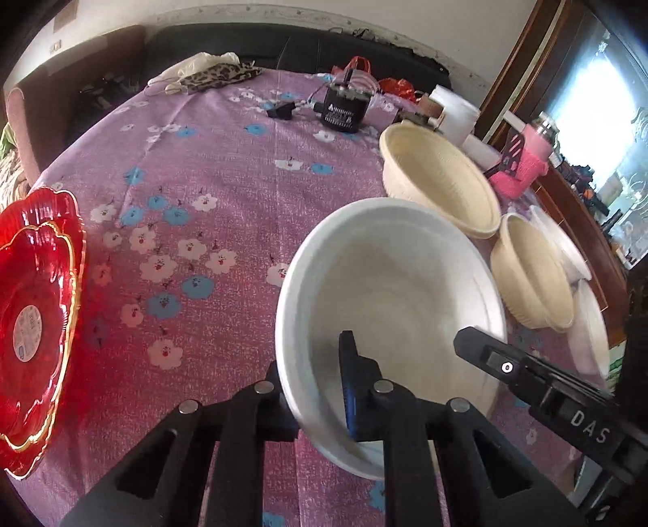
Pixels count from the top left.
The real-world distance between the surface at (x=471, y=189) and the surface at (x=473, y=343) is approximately 8 inches.
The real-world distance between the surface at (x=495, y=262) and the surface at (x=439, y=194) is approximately 4 inches.
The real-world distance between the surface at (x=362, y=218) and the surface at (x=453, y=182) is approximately 8 inches.
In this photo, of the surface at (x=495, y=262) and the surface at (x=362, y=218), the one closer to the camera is the surface at (x=362, y=218).
